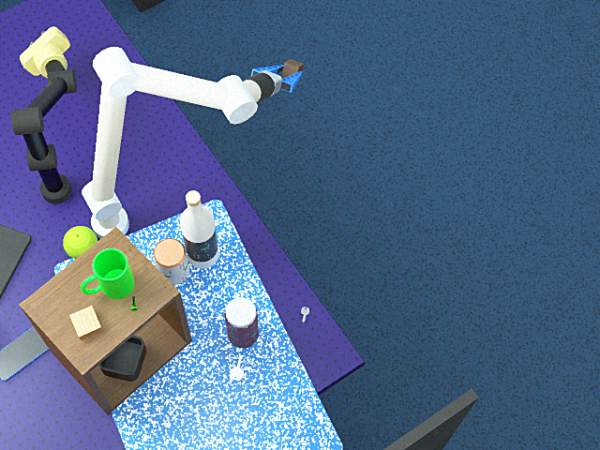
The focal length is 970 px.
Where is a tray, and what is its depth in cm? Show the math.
Location: (126, 360)
Edges: (111, 377), (145, 347)
Apparent size = √((145 − 111)² + (377 − 347)²) = 45 px
Real size ≈ 9.8 cm
Depth = focal length × real size / apparent size = 970 × 9.8 / 45 = 211.2 cm
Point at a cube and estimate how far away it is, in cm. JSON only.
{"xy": [292, 67], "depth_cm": 217.7}
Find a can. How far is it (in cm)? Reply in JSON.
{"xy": [172, 260], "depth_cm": 219.7}
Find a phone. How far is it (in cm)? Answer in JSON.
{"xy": [21, 353], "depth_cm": 220.4}
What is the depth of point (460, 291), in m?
3.29
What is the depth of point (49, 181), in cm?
229.7
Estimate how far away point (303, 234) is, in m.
3.37
